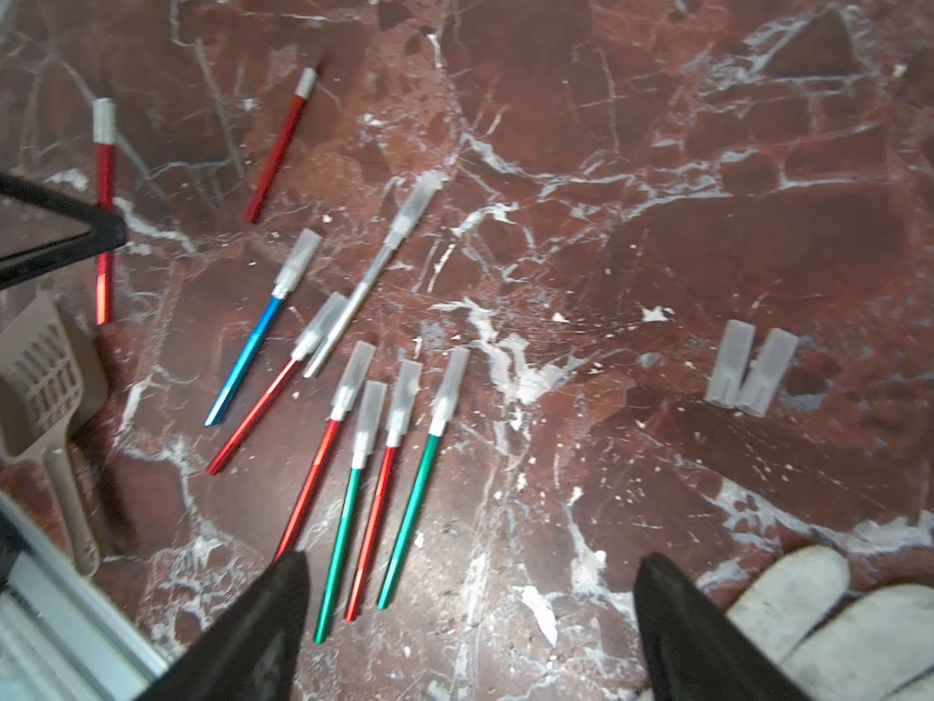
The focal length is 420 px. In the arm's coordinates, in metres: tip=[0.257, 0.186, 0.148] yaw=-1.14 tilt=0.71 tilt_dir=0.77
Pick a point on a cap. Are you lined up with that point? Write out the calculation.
Cap: pixel (409, 369)
Where the gripper would land if lowered vertically: (541, 482)
Offset right in the picture ≈ -0.075 m
Offset up in the picture ≈ 0.057 m
Picture right, in the arm's axes = (cos(yaw), sin(yaw)) = (cos(-1.14), sin(-1.14)) = (0.418, -0.909)
Picture up, in the arm's axes = (-sin(yaw), cos(yaw)) = (0.909, 0.418)
Move = offset right * picture right + offset up * picture up = -0.075 * (0.418, -0.909) + 0.057 * (0.909, 0.418) = (0.020, 0.092) m
Goal = tip + move = (0.257, 0.186) + (0.020, 0.092) = (0.277, 0.278) m
Distance to move = sqrt(0.020^2 + 0.092^2) = 0.094 m
Lined up (within 0.02 m)? 0.094 >= 0.02, so no
